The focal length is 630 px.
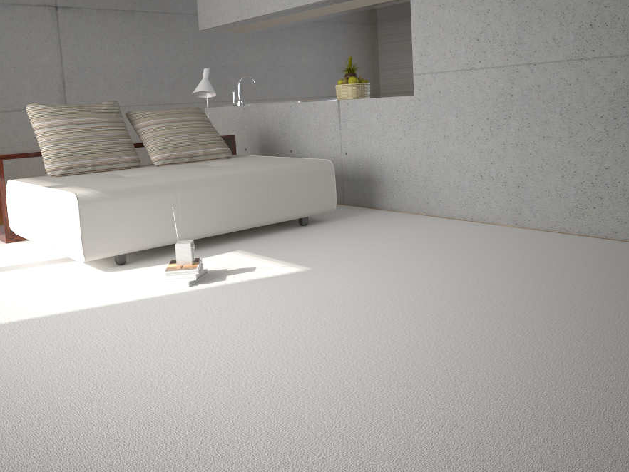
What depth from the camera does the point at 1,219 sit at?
5164 mm

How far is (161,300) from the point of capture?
339cm

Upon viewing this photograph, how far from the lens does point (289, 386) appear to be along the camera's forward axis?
2303mm

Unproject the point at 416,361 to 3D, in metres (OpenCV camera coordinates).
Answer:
(0.38, 0.47, 2.44)

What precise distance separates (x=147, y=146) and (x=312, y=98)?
4.93 m

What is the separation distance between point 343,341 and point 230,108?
5177 mm

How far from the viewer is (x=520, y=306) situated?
9.76ft

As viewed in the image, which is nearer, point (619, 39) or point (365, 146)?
point (619, 39)

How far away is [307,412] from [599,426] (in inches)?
34.7

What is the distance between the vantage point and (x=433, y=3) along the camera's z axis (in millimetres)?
4862

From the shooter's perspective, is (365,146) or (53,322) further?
(365,146)

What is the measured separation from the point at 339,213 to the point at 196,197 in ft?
5.39

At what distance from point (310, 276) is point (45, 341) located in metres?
1.43

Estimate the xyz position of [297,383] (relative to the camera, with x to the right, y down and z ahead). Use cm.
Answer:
(-6, 52, 232)

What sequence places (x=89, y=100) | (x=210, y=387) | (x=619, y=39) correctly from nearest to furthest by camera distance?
(x=210, y=387), (x=619, y=39), (x=89, y=100)

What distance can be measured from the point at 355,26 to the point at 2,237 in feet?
23.3

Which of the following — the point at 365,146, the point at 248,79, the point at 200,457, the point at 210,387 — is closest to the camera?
the point at 200,457

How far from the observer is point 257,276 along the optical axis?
3.74 metres

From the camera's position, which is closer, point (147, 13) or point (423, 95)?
point (423, 95)

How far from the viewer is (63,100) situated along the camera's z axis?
755 centimetres

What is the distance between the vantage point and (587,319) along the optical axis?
9.07 ft

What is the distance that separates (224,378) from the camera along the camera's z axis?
239 cm

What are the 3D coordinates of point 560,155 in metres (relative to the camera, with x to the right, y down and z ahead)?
(1.70, -0.55, 4.31)
